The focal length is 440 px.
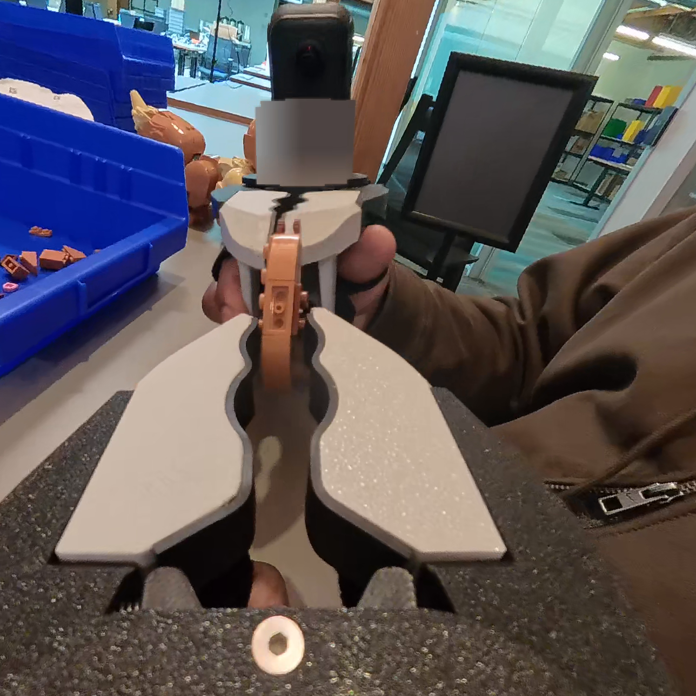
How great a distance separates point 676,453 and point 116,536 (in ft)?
0.897

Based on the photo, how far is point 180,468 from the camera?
0.073 m

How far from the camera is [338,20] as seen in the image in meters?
0.216

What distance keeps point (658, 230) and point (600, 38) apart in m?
2.960

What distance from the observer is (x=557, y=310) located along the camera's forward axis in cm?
41.8

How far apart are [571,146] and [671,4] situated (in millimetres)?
1329

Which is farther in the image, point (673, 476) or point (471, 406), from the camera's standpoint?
point (471, 406)

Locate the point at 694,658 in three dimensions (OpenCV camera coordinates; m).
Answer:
(0.128, 0.118, 0.188)

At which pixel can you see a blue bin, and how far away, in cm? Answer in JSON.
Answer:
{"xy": [78, 279], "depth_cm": 22.5}

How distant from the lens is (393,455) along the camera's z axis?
81 millimetres

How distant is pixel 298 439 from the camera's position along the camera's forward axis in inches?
9.95

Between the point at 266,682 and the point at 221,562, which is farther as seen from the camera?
the point at 221,562

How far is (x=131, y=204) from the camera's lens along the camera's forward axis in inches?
13.34

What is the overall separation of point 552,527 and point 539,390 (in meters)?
0.345

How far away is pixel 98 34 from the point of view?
0.734m

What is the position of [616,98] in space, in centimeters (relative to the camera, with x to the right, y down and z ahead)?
(273.8, -262.0, 507.6)

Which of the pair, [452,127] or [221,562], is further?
[452,127]

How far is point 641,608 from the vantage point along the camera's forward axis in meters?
0.206

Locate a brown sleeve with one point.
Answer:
(578,335)
